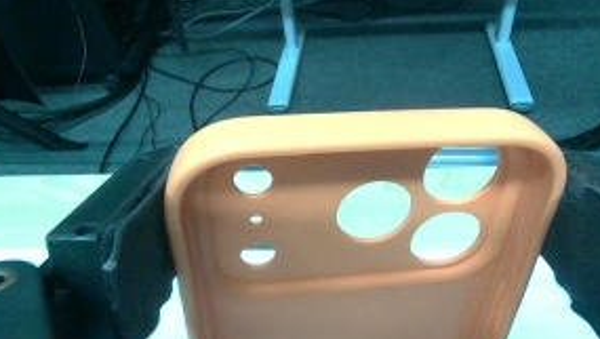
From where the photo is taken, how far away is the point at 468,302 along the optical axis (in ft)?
0.332

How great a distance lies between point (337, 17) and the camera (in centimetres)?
185.2

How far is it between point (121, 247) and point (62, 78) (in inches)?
67.14

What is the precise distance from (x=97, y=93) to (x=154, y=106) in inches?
8.74

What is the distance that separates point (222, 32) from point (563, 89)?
1276 millimetres

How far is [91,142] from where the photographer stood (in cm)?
145.9

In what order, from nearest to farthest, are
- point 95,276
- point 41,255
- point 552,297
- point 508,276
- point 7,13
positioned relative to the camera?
point 95,276
point 508,276
point 552,297
point 41,255
point 7,13

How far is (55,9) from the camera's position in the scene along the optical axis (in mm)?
1346

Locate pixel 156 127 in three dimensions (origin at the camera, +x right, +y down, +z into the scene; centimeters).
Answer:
(-45.7, -13.6, 147.7)

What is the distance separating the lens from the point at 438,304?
0.101m

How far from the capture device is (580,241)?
0.081 meters

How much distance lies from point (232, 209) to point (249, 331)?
0.031 m

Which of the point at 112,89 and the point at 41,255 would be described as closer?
the point at 41,255

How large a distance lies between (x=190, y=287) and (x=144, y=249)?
0.016m

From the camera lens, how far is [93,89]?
1613 mm

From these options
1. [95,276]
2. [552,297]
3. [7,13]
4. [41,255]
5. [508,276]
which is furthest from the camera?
[7,13]

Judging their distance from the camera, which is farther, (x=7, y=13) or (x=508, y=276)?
(x=7, y=13)

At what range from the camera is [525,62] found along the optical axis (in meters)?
1.518

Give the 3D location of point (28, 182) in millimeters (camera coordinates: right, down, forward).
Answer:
(-255, 11, 437)

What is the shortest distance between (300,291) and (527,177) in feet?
0.165

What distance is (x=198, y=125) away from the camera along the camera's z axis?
1.468 m

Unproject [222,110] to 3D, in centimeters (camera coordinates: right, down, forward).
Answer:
(-25.4, -19.5, 150.5)

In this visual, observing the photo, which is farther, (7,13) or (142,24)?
(142,24)
